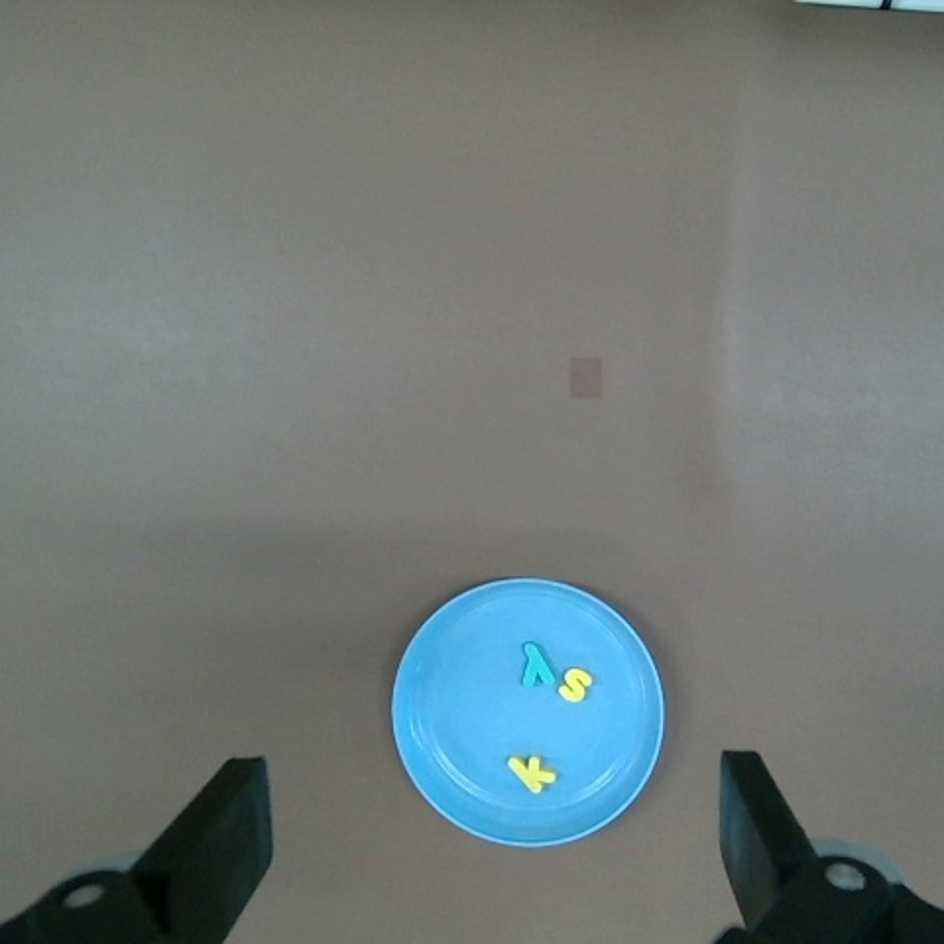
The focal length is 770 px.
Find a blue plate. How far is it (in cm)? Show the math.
Position in the image: (443, 758)
Endpoints: (392, 712), (665, 712)
Apparent span = 665 - 392 = 273 px
Physical span ≈ 19.9 cm
Distance = focal length · physical span / apparent span = 770 · 19.9 / 273 = 56.1 cm
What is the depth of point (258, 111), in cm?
56.4
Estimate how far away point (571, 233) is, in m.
0.555
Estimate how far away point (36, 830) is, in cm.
60.2
